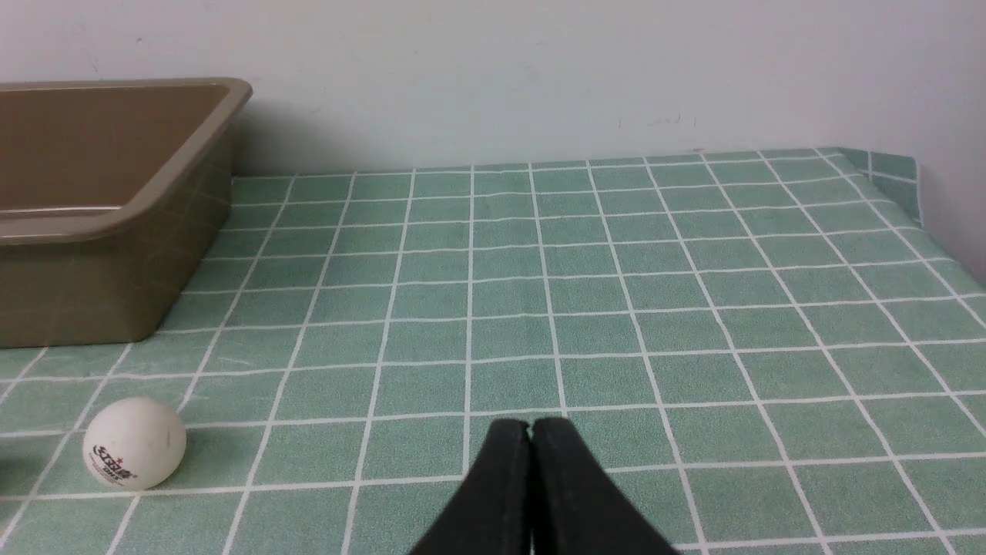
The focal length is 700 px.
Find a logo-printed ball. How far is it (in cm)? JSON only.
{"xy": [135, 442], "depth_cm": 29.5}
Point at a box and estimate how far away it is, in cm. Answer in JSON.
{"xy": [116, 224], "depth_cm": 33.3}
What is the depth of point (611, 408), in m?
0.346
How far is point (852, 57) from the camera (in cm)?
55.3
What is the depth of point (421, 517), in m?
0.297
